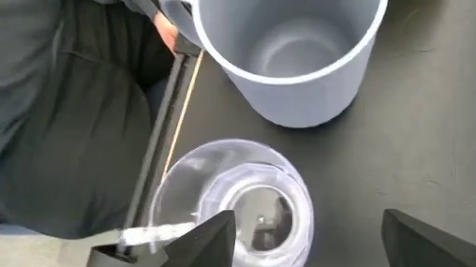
To center the grey-blue mug at (290, 46) on the gripper's axis, what sideways and vertical motion is required?
A. left: 0.1 centimetres, down: 6.3 centimetres
B. left: 0.1 centimetres, up: 6.3 centimetres

B

Would the grey-blue mug at (290, 46) remain out ahead of the end effector after it moves 28 centimetres forward?
A. No
B. Yes

A

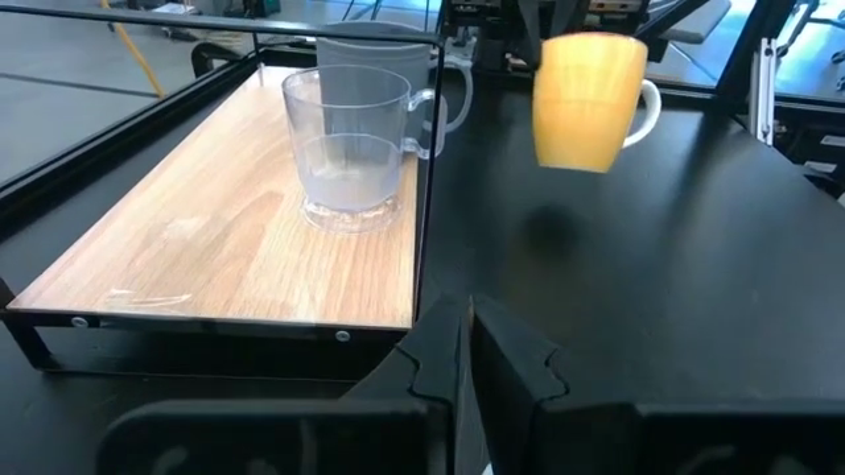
To center the cup at (590, 85) on the gripper's axis, what sideways and vertical motion is required?
A. left: 11.4 centimetres, up: 5.7 centimetres
B. right: 11.4 centimetres, up: 5.7 centimetres
C. left: 11.4 centimetres, down: 5.7 centimetres
D. right: 11.4 centimetres, down: 5.7 centimetres

B

Would the cup at (590, 85) remain out ahead of the end effector after it moves 60 centimetres forward?
A. No
B. Yes

A

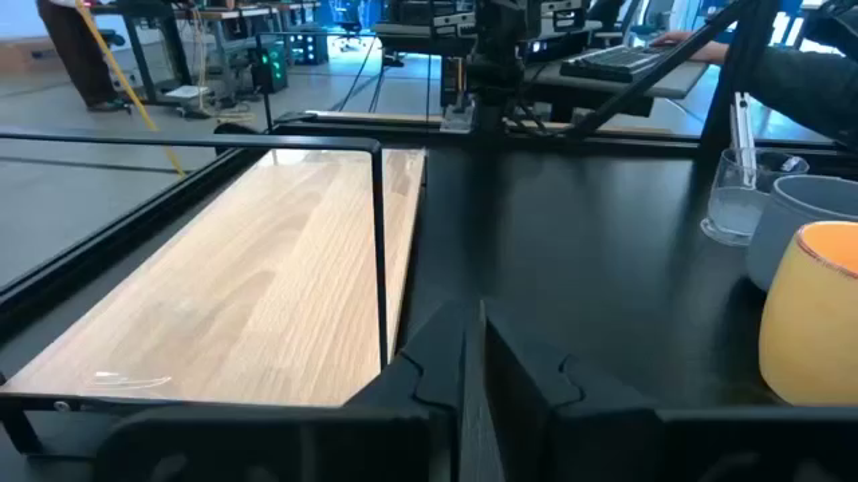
To center the cup at (809, 330) on the gripper's axis, what sideways and vertical motion is required?
A. right: 20.4 centimetres, up: 7.3 centimetres
B. left: 20.4 centimetres, up: 7.3 centimetres
C. right: 20.4 centimetres, down: 7.3 centimetres
D. left: 20.4 centimetres, down: 7.3 centimetres

C

Would the cup at (809, 330) remain out ahead of the end effector after it moves 5 centimetres forward?
A. Yes
B. No

A

